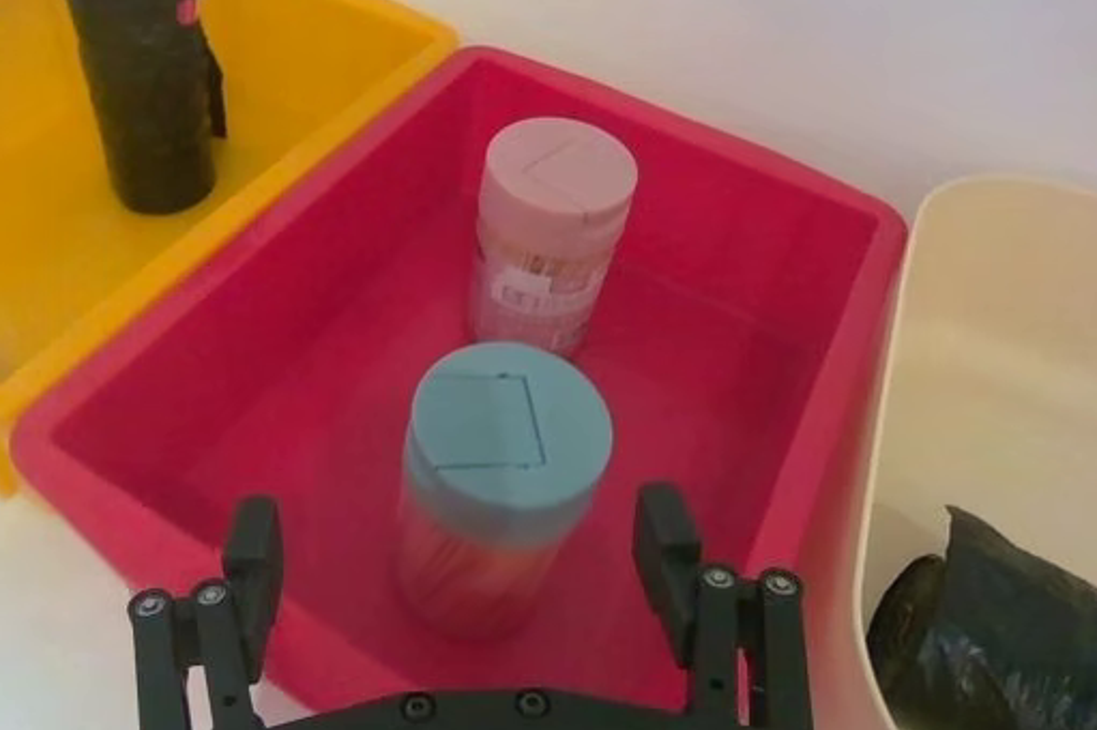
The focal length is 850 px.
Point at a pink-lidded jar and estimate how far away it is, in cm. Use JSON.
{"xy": [561, 179], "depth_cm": 26.7}
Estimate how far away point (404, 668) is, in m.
0.25
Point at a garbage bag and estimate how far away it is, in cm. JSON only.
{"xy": [986, 636], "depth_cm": 22.0}
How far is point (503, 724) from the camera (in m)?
0.11
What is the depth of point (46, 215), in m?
0.35
